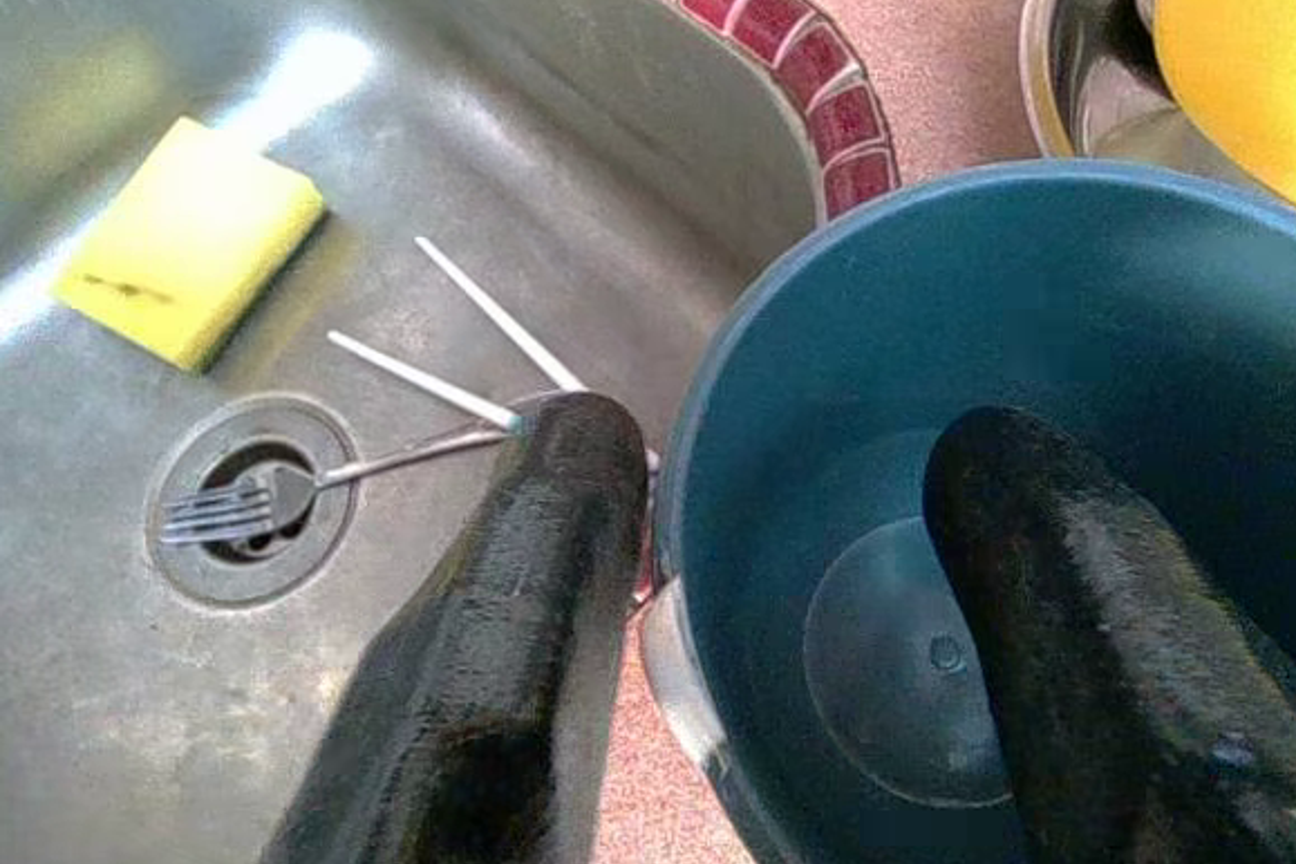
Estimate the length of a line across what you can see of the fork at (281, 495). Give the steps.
True size: about 13.9 cm
Edge pixels: (158, 537), (485, 428)
Size in pixels = sqrt((485 - 158)^2 + (537 - 428)^2) = 345 px
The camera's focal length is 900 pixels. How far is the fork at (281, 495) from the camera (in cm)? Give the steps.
Distance = focal length * true size / size in pixels = 900 * 13.9 / 345 = 36.3 cm
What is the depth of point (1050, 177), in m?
0.093
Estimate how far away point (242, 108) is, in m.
0.393
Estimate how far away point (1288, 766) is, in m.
0.054
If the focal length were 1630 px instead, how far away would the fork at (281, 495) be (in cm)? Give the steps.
Distance = focal length * true size / size in pixels = 1630 * 13.9 / 345 = 65.7 cm
